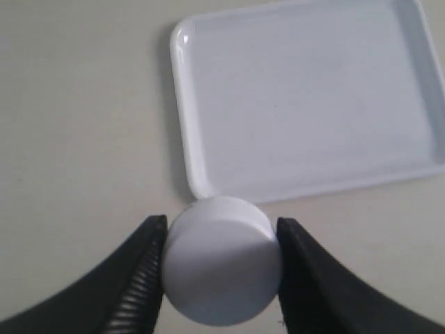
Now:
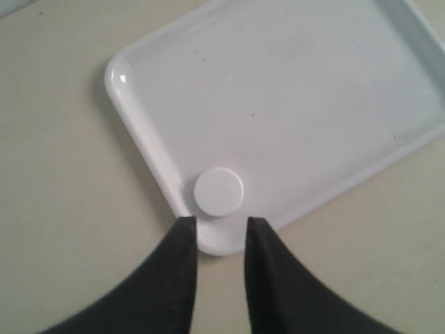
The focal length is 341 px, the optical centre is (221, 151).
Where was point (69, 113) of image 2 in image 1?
[134, 51]
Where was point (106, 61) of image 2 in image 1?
[177, 21]
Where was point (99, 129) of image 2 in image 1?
[152, 72]
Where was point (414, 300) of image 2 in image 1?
hidden
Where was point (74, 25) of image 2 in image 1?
out of view
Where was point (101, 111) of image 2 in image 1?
[159, 59]
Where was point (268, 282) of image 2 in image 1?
on the gripper
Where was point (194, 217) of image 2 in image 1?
on the gripper
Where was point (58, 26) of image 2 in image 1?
out of view
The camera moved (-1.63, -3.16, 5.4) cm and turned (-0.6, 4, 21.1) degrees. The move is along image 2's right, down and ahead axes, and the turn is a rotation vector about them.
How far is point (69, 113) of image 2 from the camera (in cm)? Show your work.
Match in image 1: (134, 51)
Lens distortion: small
Without the rotation = (134, 51) rotated by (0.6, -4, -21.1) degrees = (76, 88)
Parallax in y = 88 - 113 = -25 px
Pixels from centre = 88 - 151 = -63 px
Depth = (focal length * move down - pixels from centre * move ahead) / parallax = (341 * (-3.16) - (-63) * 5.4) / (-25) = (-1077.56 - (-340.2)) / (-25) = -737.36 / (-25) = 29.5 cm
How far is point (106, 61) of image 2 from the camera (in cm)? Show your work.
Match in image 1: (177, 21)
Lens distortion: small
Without the rotation = (177, 21) rotated by (0.6, -4, -21.1) degrees = (107, 44)
Parallax in y = 44 - 61 = -17 px
Pixels from centre = 44 - 151 = -107 px
Depth = (focal length * move down - pixels from centre * move ahead) / parallax = (341 * (-3.16) - (-107) * 5.4) / (-17) = (-1077.56 - (-577.8)) / (-17) = -499.76 / (-17) = 29.4 cm
